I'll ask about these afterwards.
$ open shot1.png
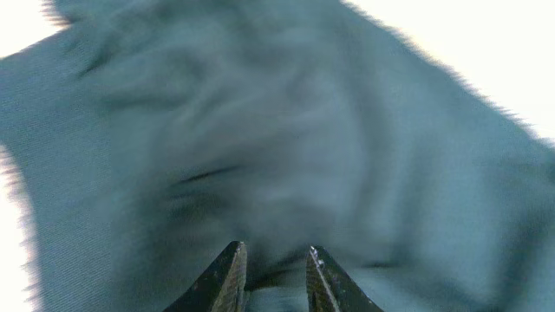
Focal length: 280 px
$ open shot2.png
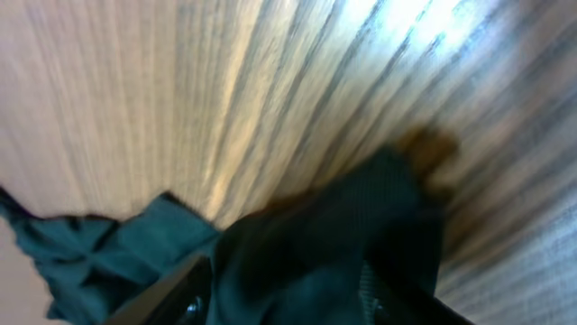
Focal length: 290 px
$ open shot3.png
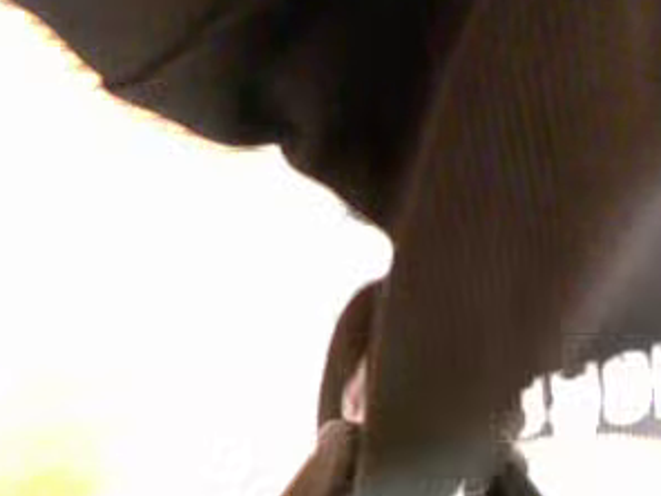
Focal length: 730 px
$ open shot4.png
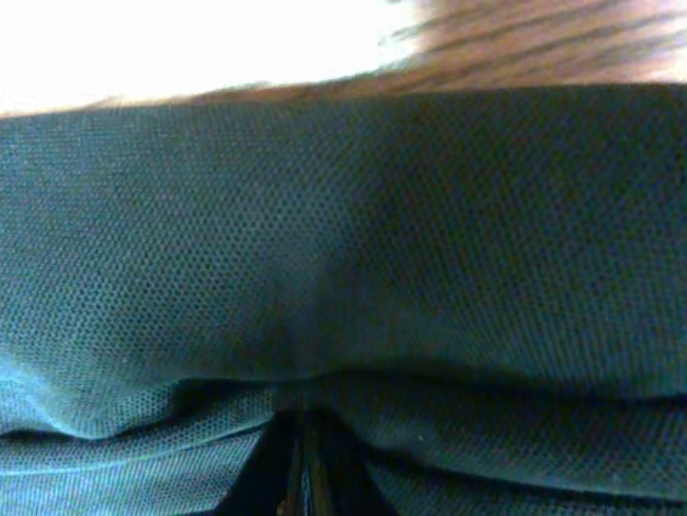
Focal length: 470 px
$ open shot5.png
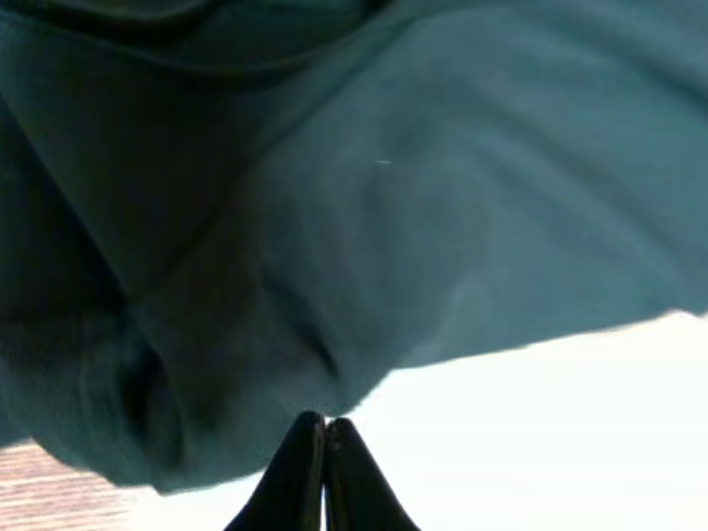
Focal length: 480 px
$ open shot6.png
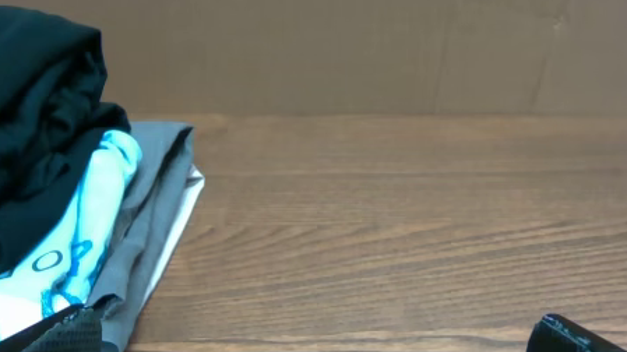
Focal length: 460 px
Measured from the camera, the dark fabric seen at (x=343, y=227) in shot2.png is 0.085m away.
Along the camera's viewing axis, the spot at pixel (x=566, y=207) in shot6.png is 0.446m out.
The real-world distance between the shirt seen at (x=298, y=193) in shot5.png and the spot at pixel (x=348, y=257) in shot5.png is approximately 0.024m.
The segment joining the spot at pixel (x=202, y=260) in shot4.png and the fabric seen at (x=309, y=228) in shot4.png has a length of 0.019m.
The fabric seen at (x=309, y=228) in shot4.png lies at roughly 0.076m from the camera.
